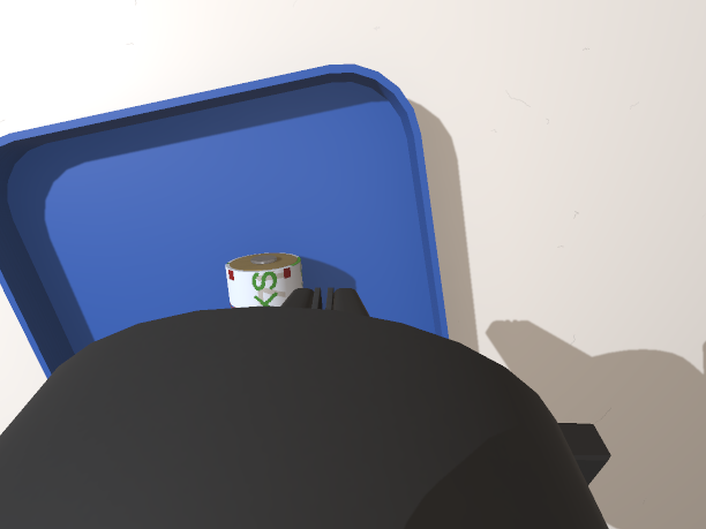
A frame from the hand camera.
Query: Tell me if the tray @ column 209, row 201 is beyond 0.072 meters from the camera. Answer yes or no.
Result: yes
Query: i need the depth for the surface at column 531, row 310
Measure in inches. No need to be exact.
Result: around 8 inches
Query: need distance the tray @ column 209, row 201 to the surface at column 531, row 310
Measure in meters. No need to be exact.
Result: around 0.17 meters
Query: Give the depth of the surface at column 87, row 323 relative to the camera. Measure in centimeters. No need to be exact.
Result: around 18 centimeters
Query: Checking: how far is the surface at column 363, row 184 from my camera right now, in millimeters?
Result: around 169 millimeters
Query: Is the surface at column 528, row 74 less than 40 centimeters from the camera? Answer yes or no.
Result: yes
